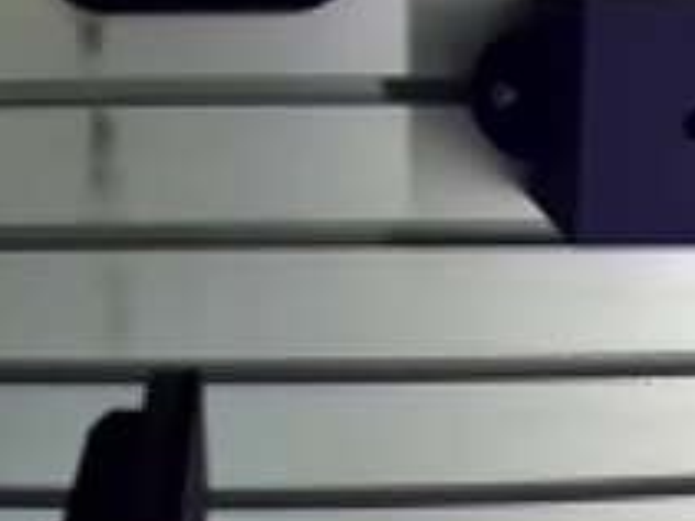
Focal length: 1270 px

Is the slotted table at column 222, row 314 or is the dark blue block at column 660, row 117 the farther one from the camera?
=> The slotted table.
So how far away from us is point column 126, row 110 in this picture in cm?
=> About 42.2 cm.
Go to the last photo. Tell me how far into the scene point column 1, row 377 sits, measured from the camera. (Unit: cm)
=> About 44.8 cm.
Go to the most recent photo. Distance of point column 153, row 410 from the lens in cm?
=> About 15.4 cm.
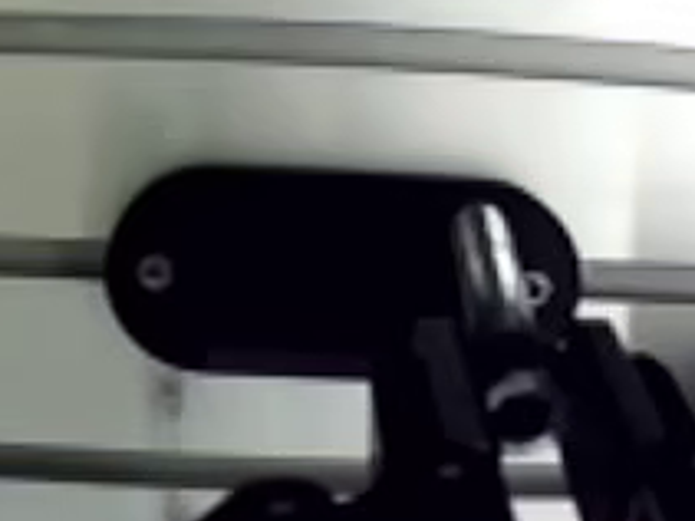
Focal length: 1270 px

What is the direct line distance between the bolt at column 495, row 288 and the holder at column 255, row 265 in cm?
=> About 9.0 cm.
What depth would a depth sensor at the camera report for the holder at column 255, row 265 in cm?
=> About 27.0 cm.
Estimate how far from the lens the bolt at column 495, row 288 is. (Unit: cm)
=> About 19.1 cm.
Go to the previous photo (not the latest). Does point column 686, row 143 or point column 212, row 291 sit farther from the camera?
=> Point column 212, row 291.
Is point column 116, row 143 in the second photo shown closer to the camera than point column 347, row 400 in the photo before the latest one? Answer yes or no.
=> Yes.
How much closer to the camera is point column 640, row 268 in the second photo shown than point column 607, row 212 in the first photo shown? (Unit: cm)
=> 7.5 cm.
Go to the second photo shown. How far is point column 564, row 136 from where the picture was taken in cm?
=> About 28.0 cm.
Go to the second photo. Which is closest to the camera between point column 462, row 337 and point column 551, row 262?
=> Point column 462, row 337.
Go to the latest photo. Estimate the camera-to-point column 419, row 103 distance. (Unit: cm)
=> About 27.7 cm.
